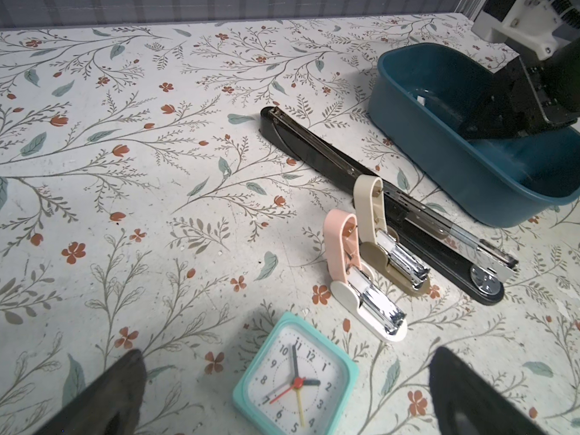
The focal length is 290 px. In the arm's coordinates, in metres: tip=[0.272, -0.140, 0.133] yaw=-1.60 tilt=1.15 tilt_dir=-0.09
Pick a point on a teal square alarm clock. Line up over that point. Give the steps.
Teal square alarm clock: pixel (295, 384)
Going straight down, the gripper lands at: (260, 403)
Gap right in the picture ≈ 0.021 m
Gap up in the picture ≈ 0.009 m
Picture right, in the arm's axes = (cos(yaw), sin(yaw)) = (cos(-1.60), sin(-1.60)) = (-0.029, -1.000)
Picture up, in the arm's axes = (-sin(yaw), cos(yaw)) = (1.000, -0.029)
Move = gap right · picture right + gap up · picture up = 0.021 · (-0.029, -1.000) + 0.009 · (1.000, -0.029) = (0.008, -0.021) m
New position = tip + move = (0.272, -0.140) + (0.008, -0.021) = (0.280, -0.161) m
Distance to move = √(0.008² + (-0.021)²) = 0.022 m
Lined up to begin with (within 0.02 m)? 0.022 ≥ 0.02, so no
